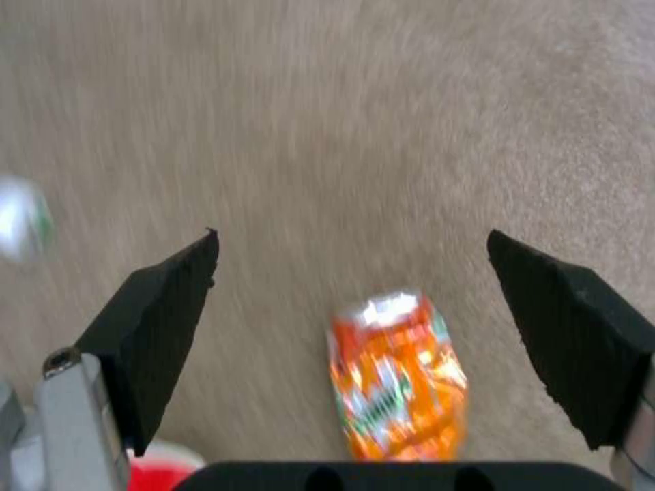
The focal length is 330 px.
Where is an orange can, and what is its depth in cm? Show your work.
Location: (396, 378)
Edges: (335, 396), (461, 367)
Apparent size = √((461 − 335)² + (396 − 367)²) = 129 px
Real size ≈ 9.2 cm
Depth = focal length × real size / apparent size = 330 × 9.2 / 129 = 23.5 cm
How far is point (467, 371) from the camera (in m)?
0.239
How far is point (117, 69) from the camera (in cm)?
25.6
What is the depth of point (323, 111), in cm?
27.4
